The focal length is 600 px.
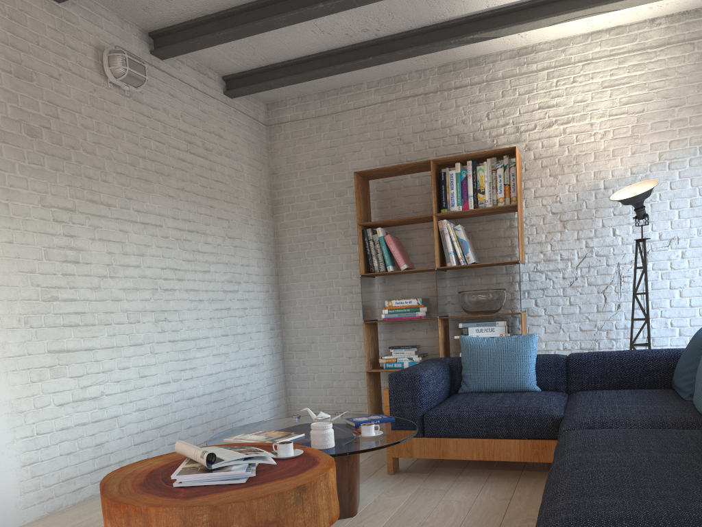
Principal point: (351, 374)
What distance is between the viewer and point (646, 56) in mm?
4472

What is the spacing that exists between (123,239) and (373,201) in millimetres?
2347

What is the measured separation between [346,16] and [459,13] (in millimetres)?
795

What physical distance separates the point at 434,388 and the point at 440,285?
1460 mm

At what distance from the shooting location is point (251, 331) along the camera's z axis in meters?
5.35

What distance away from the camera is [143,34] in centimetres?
412

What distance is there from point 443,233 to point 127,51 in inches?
103

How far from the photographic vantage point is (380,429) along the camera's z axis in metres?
3.03

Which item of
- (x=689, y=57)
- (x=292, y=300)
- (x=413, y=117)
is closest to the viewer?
(x=689, y=57)

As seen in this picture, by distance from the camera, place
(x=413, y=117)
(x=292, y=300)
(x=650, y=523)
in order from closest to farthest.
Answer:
1. (x=650, y=523)
2. (x=413, y=117)
3. (x=292, y=300)

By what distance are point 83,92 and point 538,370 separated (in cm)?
337

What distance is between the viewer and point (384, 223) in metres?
5.04

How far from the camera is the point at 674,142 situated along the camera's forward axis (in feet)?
14.7

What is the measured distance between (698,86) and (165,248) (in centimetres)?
406

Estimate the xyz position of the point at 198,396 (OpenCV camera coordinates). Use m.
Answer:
(-1.18, 0.17, 4.62)

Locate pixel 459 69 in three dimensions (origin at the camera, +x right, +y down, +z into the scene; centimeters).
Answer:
(91, -254, 498)

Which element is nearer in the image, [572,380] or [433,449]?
[433,449]

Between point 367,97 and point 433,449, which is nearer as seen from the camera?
point 433,449

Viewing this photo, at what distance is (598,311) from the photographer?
4.80 m

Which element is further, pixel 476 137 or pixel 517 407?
pixel 476 137

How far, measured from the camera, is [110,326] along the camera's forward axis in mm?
3788

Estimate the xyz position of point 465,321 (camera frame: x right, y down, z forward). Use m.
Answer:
(1.00, -0.47, 5.21)

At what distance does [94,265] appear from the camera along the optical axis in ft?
12.1
